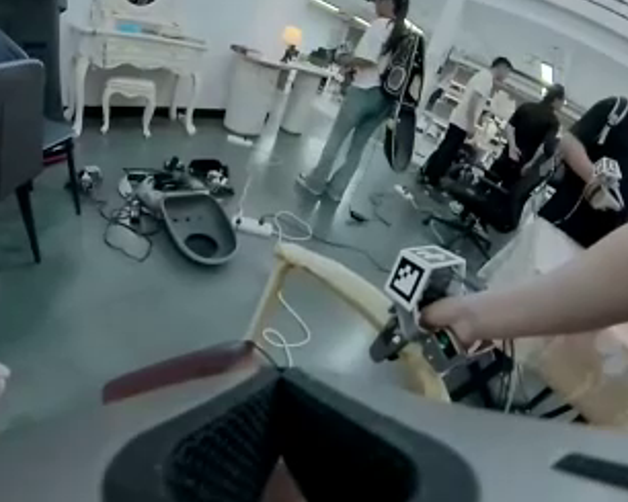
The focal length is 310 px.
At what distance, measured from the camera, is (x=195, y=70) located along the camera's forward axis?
204.8 cm

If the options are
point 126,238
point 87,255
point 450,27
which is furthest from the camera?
point 450,27

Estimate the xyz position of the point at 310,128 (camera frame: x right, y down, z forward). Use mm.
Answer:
(-20, -1540, 3684)

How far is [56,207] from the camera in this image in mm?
1209

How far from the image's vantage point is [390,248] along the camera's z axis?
2.048 metres

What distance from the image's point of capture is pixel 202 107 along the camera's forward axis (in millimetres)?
2626

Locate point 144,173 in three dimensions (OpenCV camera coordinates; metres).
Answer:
(-1.000, -0.453, 1.629)

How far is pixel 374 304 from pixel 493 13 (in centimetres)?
460.4

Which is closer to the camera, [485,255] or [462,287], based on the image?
[462,287]

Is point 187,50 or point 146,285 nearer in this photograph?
point 146,285

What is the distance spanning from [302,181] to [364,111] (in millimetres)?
700

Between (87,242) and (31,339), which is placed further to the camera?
(87,242)

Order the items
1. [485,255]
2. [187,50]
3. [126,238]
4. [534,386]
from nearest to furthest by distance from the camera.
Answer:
[126,238] → [534,386] → [187,50] → [485,255]

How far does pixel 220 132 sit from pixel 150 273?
1.865 m

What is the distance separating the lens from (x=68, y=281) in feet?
3.251

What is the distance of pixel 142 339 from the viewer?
0.974 metres

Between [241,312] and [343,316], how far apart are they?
48.2 centimetres

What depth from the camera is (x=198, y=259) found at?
1275mm

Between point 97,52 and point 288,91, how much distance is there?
6.329 feet

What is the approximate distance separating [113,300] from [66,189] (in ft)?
2.661

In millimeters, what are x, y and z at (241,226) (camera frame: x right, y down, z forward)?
(-395, -131, 1644)

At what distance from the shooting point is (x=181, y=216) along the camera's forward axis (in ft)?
4.779

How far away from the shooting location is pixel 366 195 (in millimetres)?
2603
